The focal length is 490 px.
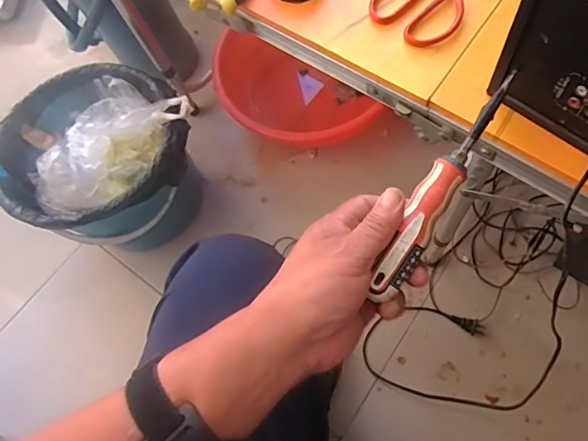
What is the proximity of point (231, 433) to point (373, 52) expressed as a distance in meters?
0.309

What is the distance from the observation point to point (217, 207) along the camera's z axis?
1005 mm

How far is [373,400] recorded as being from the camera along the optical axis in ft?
2.728

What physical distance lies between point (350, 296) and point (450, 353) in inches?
22.92

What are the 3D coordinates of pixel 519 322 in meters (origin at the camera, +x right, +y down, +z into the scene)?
(0.387, 0.174, 0.815)

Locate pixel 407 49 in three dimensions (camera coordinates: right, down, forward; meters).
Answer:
(0.100, -0.150, 0.406)

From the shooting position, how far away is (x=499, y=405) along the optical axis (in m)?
0.778

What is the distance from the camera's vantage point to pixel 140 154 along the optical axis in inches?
32.43

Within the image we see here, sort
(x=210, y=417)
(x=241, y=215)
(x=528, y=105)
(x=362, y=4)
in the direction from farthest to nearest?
(x=241, y=215)
(x=362, y=4)
(x=528, y=105)
(x=210, y=417)

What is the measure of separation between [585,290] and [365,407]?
418mm

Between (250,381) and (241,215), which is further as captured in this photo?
(241,215)

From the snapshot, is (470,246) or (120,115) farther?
(470,246)

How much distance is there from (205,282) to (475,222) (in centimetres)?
58.1

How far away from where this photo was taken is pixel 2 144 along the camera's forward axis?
84.7 centimetres

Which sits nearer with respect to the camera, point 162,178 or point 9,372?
point 162,178

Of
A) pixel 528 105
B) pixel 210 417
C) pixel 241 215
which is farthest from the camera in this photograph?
pixel 241 215

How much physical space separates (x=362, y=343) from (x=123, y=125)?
52.6 cm

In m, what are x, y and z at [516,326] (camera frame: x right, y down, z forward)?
(0.380, 0.180, 0.814)

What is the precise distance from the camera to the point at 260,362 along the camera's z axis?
12.35 inches

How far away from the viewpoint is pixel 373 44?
1.357 feet

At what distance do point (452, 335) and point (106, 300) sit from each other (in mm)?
668

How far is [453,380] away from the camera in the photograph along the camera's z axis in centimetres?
80.6

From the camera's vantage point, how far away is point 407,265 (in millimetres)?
336
